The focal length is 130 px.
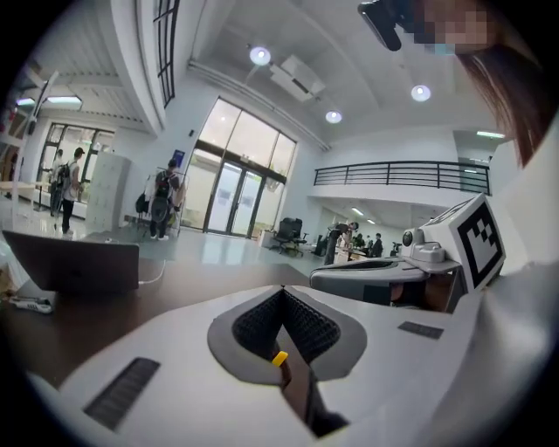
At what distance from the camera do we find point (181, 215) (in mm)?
3061

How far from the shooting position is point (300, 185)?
18.032ft

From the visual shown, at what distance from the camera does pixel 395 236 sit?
19.309 ft

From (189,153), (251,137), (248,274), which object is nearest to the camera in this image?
(248,274)

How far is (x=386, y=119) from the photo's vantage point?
336.3cm

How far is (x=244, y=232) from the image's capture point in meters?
4.848

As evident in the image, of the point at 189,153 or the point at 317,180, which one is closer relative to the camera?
the point at 189,153

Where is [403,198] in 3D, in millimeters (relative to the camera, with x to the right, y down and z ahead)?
(3515, -691, 2971)

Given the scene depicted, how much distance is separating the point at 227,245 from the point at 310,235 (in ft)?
13.259

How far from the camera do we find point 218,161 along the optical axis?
12.527ft

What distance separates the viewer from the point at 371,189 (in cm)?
375.8

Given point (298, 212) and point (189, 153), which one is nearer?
point (189, 153)

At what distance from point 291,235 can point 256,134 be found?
389.8cm

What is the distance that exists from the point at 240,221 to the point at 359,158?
5067mm

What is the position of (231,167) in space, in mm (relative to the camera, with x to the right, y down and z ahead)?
(-1662, -1878, 4122)

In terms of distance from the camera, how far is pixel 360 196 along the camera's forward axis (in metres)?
4.029

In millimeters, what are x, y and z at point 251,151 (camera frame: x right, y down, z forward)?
(-1043, -2560, 4349)

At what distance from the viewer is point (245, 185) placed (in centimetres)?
453.9

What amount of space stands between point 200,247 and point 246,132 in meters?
4.068

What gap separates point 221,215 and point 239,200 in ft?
2.709

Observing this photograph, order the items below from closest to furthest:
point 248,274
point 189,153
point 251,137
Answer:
1. point 248,274
2. point 189,153
3. point 251,137

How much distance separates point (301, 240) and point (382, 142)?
4.654m
